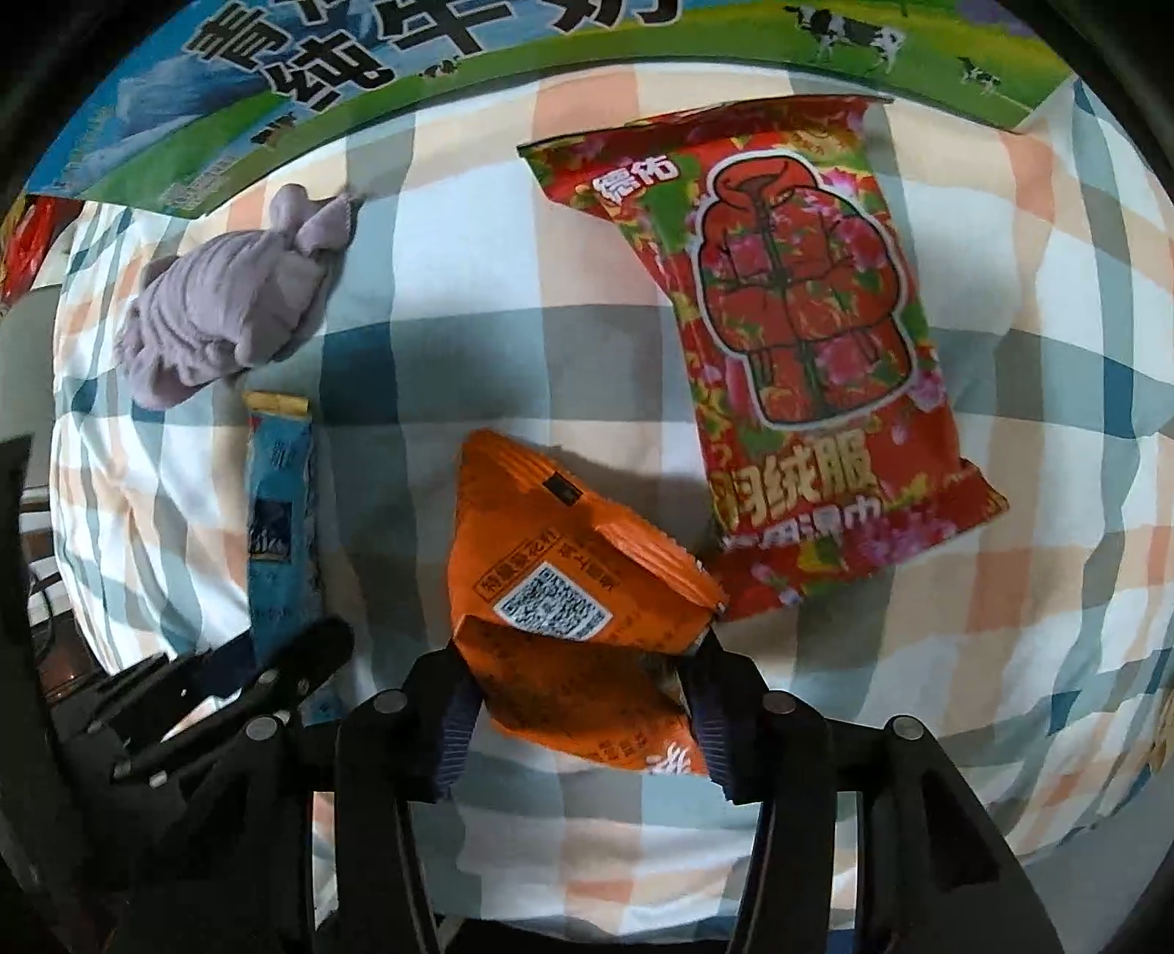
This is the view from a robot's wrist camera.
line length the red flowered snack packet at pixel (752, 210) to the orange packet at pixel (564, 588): 9.1 centimetres
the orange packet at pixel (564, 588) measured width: 5.6 centimetres
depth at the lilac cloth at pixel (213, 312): 9.2 centimetres
